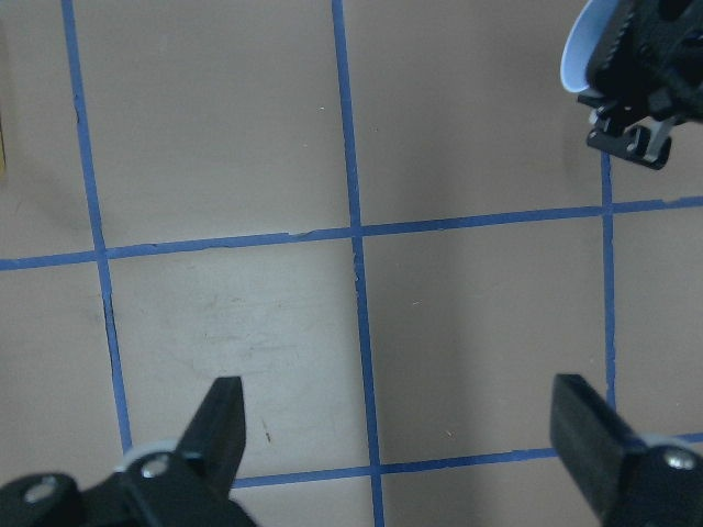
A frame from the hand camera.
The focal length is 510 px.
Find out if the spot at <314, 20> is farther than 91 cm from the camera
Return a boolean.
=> false
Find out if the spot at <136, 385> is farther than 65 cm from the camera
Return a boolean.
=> false
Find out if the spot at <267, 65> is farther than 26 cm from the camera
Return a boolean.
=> true
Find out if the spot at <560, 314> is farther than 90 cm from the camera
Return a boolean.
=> false
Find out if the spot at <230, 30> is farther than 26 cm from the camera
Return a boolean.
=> true
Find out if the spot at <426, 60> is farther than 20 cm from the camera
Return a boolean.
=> true
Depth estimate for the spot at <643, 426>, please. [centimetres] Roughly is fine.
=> roughly 51 cm
